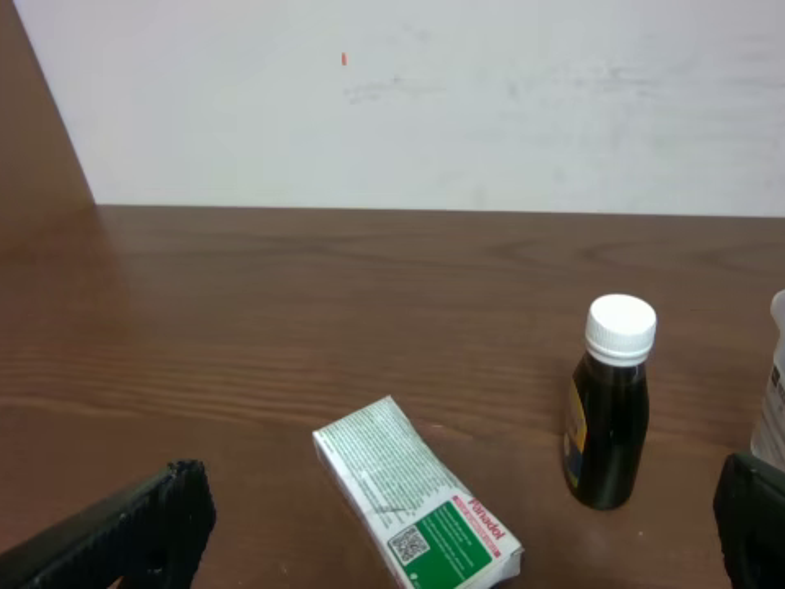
(1) will need to grip the small dark bottle, how wide is it
In inches, please.
Solution: 1.5
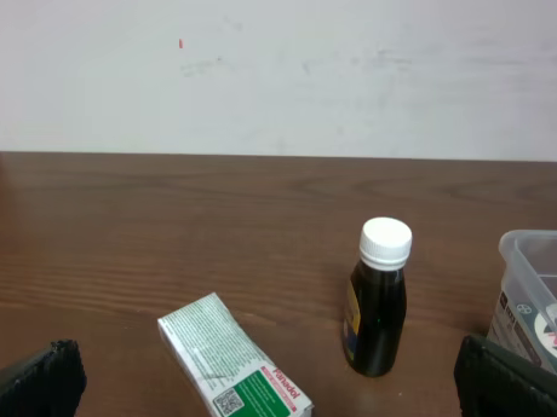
(2) will need to grip the white cap, how wide is it
In inches, please.
Solution: 1.1
